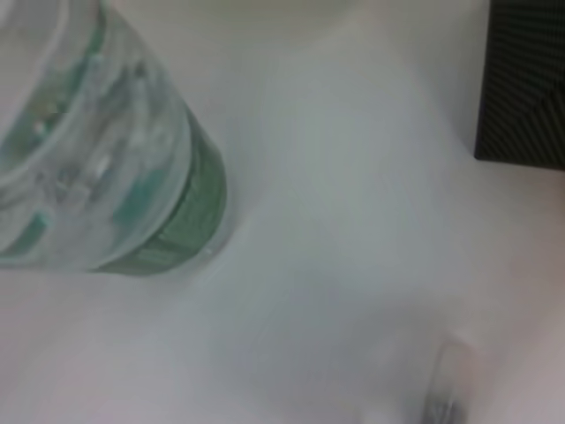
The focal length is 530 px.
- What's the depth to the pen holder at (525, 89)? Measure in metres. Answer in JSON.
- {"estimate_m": 0.160}
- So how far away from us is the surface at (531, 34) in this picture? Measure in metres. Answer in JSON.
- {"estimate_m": 0.162}
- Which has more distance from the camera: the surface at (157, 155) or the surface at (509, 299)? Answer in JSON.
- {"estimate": "surface at (509, 299)"}
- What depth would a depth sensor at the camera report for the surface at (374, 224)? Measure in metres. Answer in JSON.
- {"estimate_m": 0.206}
